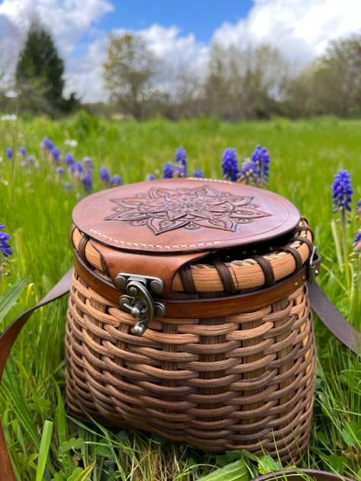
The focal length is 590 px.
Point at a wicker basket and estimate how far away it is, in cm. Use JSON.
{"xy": [201, 328], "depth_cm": 41.8}
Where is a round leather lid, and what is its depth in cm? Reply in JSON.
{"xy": [184, 216], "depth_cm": 48.0}
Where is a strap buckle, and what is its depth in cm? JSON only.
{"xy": [313, 265], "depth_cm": 46.7}
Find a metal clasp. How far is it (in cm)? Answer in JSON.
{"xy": [140, 299], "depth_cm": 41.0}
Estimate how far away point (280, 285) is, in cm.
43.1
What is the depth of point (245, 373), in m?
0.431
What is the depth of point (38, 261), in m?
0.619
